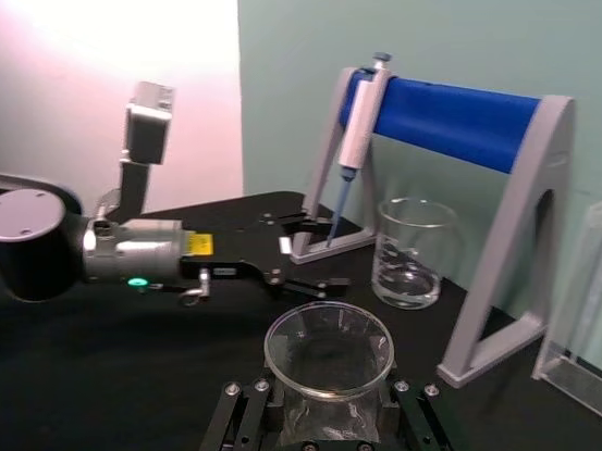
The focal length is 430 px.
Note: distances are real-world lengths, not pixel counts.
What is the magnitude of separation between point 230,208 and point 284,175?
0.188 metres

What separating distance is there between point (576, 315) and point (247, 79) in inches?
32.67

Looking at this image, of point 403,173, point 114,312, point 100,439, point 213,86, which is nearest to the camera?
point 100,439

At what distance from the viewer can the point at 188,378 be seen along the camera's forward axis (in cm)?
41.0

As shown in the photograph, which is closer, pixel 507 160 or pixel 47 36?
pixel 507 160

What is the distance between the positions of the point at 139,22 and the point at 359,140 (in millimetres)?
646

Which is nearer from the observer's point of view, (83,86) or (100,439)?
(100,439)

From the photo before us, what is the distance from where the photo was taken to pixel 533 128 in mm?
350

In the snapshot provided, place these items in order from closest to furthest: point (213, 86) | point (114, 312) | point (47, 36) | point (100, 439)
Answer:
point (100, 439)
point (114, 312)
point (47, 36)
point (213, 86)

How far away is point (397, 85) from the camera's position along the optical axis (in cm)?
48.2

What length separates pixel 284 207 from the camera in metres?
0.815

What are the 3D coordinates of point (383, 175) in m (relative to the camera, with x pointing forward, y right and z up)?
(0.673, 0.131, 0.079)

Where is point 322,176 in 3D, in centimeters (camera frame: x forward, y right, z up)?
(57.5, 2.9, 6.6)

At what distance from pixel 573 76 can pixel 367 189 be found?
0.308 meters

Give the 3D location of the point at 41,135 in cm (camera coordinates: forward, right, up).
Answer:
(88.9, -53.8, 18.8)

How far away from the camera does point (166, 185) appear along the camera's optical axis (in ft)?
3.445

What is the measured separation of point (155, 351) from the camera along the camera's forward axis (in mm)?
443

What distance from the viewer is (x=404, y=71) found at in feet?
1.927

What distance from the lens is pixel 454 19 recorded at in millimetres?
504

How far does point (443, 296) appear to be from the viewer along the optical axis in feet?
1.822

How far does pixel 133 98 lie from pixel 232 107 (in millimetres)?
821

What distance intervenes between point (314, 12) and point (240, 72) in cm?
33.5

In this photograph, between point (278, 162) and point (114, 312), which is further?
point (278, 162)
